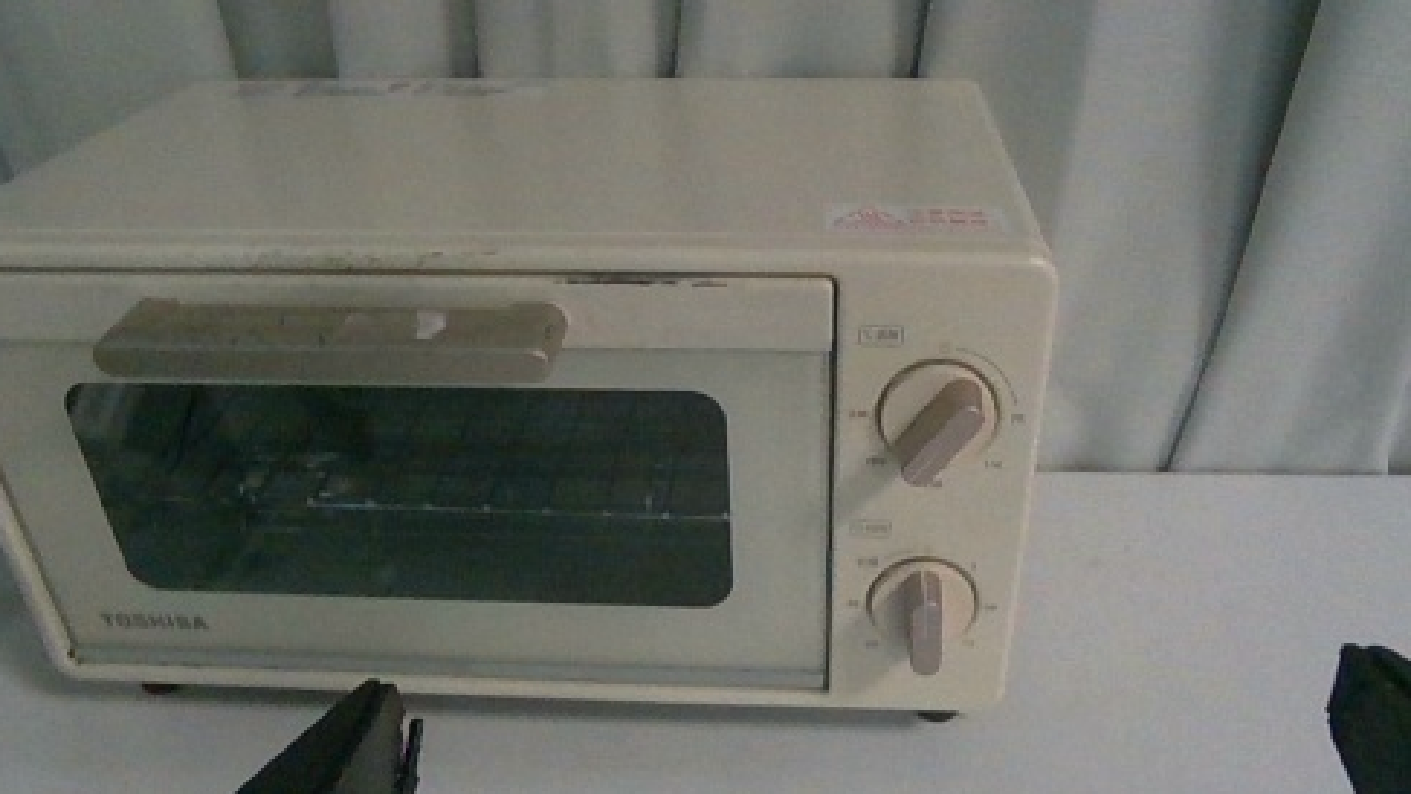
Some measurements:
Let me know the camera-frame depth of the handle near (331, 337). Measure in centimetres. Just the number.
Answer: 32.9
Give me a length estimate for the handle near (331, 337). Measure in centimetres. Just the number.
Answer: 13.5
